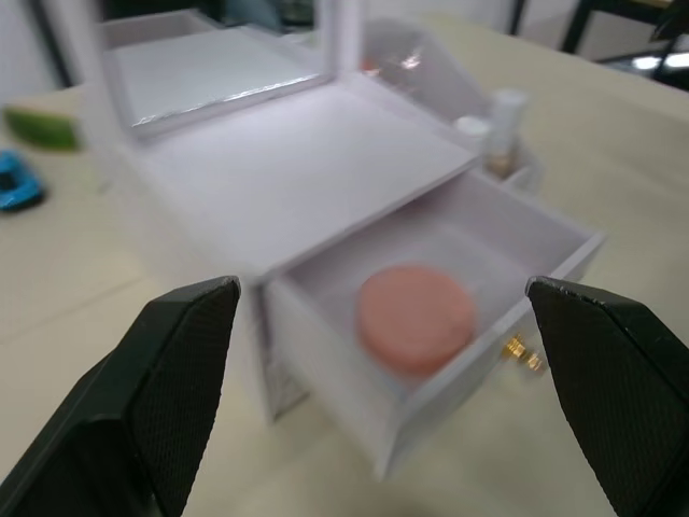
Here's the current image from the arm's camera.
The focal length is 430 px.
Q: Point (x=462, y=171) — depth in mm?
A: Estimated at 252 millimetres.
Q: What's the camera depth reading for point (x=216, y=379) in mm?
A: 86 millimetres or so.
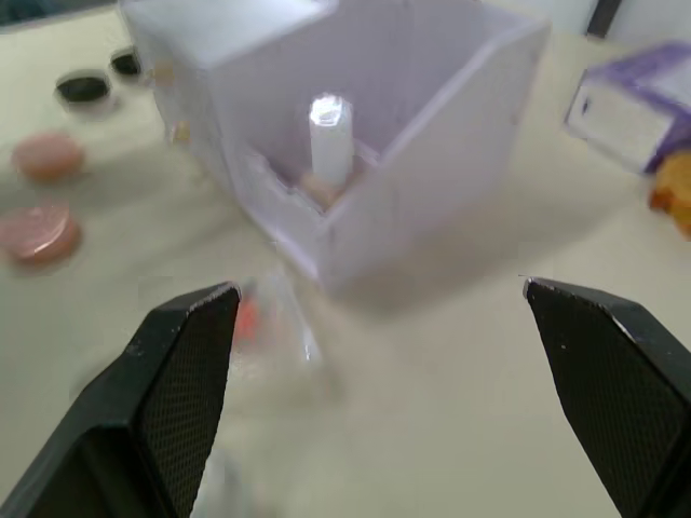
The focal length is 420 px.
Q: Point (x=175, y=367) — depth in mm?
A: Estimated at 65 millimetres.
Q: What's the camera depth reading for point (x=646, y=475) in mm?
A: 63 millimetres or so.
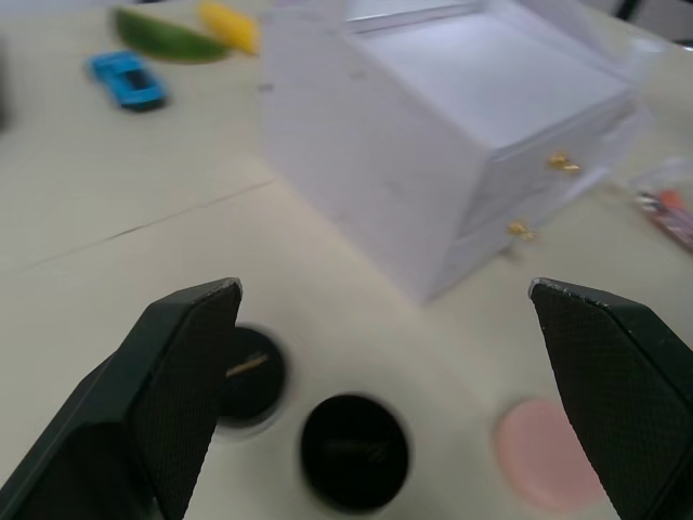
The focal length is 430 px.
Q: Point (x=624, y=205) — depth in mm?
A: Estimated at 415 millimetres.
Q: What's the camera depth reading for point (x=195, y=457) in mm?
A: 73 millimetres or so.
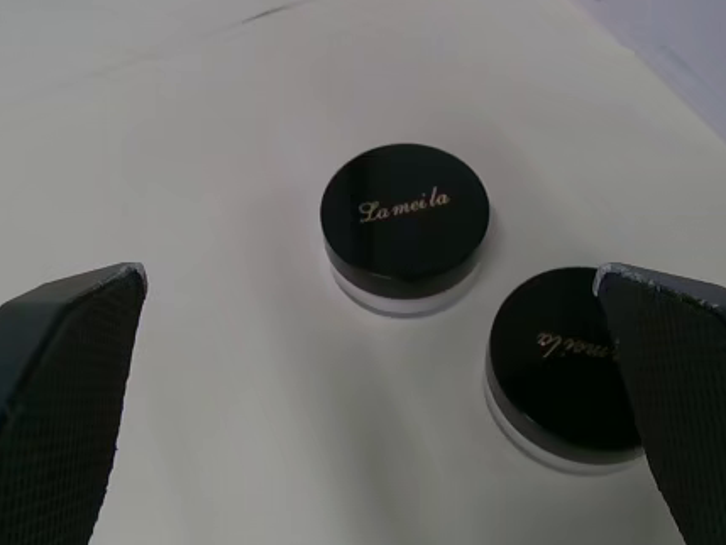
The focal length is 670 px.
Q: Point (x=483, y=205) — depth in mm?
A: Estimated at 209 millimetres.
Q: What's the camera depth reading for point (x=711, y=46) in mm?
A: 233 millimetres or so.
